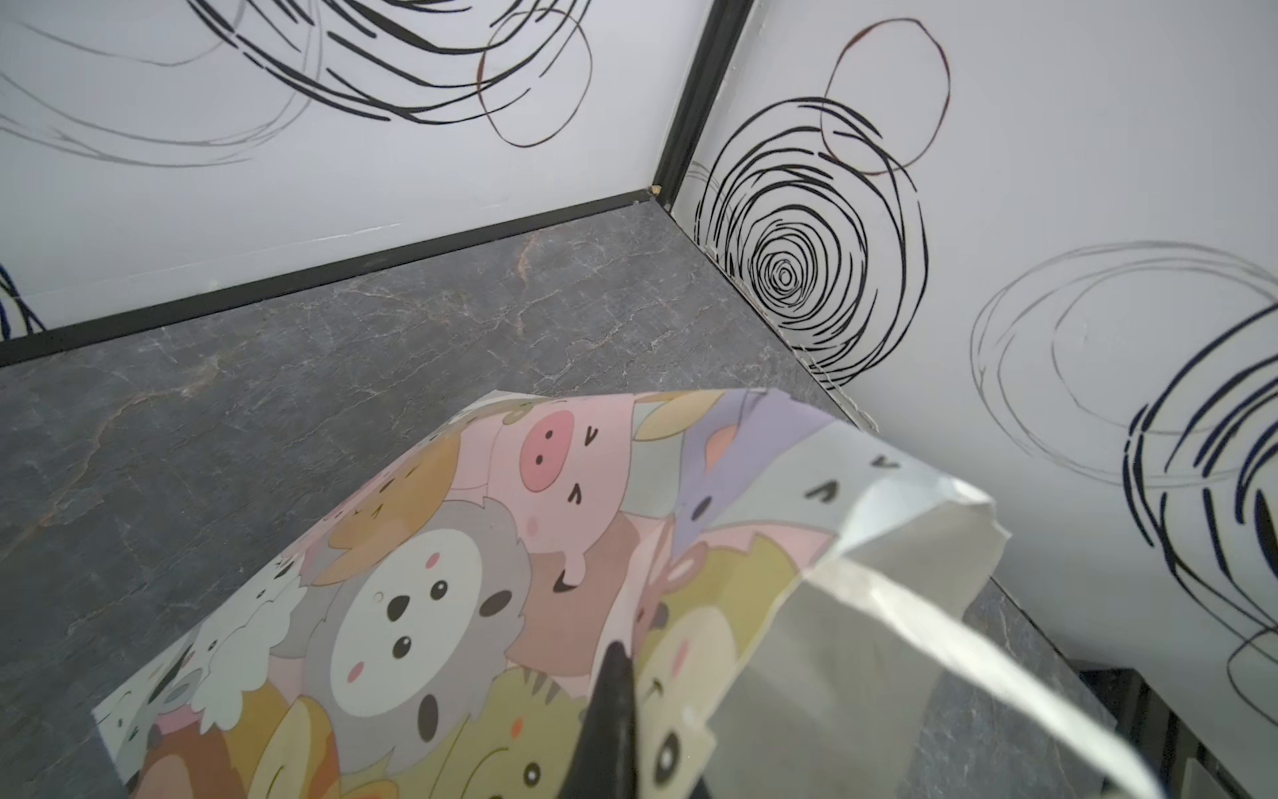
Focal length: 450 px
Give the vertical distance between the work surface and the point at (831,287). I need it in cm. It's 5 centimeters up.
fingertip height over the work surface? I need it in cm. The tips are 24 centimeters up.
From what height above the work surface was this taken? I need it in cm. It's 34 centimeters up.
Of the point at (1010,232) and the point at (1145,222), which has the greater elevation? It's the point at (1145,222).
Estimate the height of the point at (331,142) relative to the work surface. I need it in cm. It's 9 centimeters up.
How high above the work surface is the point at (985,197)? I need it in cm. Its height is 21 centimeters.
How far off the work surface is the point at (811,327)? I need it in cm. Its height is 0 centimeters.
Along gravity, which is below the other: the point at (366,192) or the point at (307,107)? It's the point at (366,192).
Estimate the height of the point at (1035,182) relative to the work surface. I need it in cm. Its height is 23 centimeters.
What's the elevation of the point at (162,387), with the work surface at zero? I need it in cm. It's 0 centimeters up.
